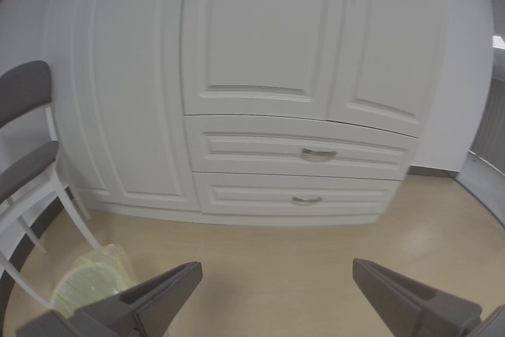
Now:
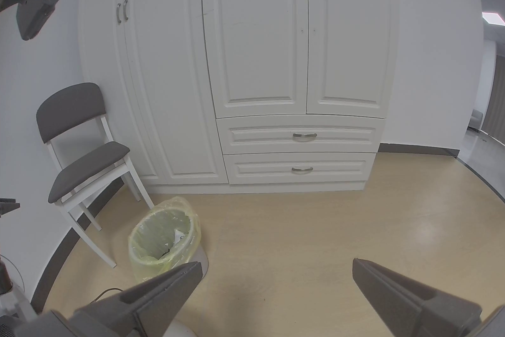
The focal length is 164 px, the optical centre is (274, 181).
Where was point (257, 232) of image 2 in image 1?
[240, 291]
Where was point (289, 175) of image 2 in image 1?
[287, 205]
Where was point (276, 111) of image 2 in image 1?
[280, 111]
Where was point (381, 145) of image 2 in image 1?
hidden
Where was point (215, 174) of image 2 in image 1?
[182, 198]
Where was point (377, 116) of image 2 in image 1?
[412, 135]
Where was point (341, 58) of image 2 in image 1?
[382, 47]
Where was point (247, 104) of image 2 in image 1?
[236, 96]
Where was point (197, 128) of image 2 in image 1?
[156, 129]
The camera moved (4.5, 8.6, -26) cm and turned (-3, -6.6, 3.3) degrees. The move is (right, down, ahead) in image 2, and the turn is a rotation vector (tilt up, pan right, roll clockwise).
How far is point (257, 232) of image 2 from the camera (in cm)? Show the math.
Same point in image 1: (240, 291)
Lens distortion: too large to triangulate
Depth ≈ 72.7 cm
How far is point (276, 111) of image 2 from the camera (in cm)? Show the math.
Same point in image 1: (280, 111)
Lens distortion: small
Corrected for the turn = (280, 111) rotated by (3, 6.6, -3.3) degrees = (295, 99)
Shift in x = 295 − 276 = 19 px
Pixels from centre = 295 − 274 = 21 px
Depth = (focal length × move right − pixels from centre × move ahead) / shift = (164 × 4.5 − 21 × (-26)) / 19 = (738 − (-546)) / 19 = 1284 / 19 = 67.6 cm
